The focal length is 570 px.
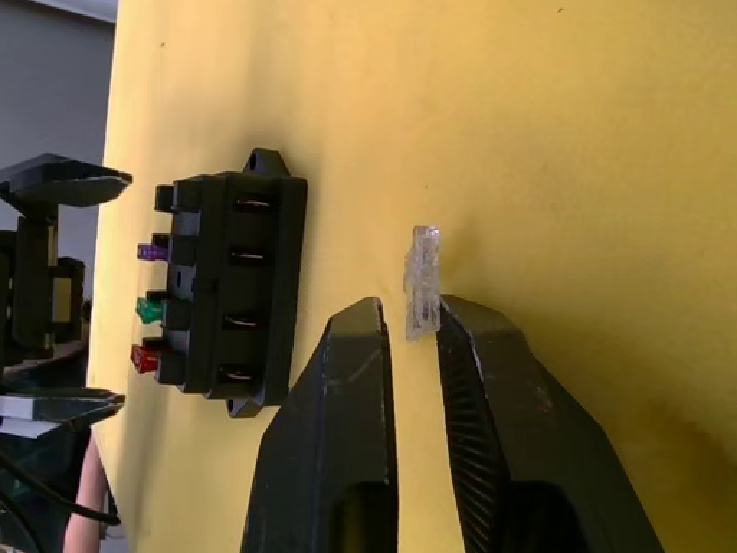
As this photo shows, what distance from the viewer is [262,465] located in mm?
65

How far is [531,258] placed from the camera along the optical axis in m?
0.093

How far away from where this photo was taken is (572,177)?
0.087 m

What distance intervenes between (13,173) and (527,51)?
199mm

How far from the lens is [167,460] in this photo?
0.891 ft

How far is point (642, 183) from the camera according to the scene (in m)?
0.078

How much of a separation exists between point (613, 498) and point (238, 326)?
12.0 centimetres

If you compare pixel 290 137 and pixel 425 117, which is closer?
pixel 425 117

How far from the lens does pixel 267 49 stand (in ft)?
0.642

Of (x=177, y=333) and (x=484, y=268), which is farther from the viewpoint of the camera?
(x=177, y=333)

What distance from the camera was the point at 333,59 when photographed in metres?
0.155

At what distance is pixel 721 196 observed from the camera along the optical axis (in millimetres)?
70

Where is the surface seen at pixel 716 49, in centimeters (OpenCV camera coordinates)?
(4.4, -2.9, 7.1)

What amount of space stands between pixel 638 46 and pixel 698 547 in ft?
0.219

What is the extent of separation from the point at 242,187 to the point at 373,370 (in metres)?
0.099

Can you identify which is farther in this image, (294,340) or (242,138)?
(242,138)

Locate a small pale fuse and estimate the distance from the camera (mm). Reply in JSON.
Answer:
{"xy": [421, 284], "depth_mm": 103}

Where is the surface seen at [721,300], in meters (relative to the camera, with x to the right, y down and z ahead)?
(0.043, 0.003, 0.069)
